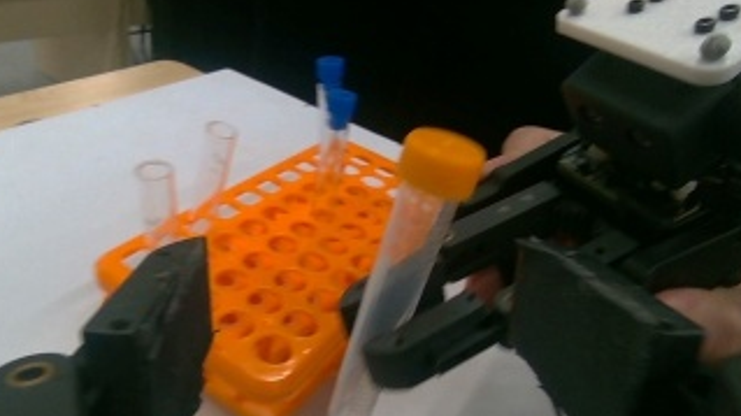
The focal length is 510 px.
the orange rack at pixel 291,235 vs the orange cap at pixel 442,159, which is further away The orange rack.
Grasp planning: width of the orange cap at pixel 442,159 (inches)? 0.8 inches.
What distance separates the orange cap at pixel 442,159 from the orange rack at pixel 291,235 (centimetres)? 18.6 centimetres.
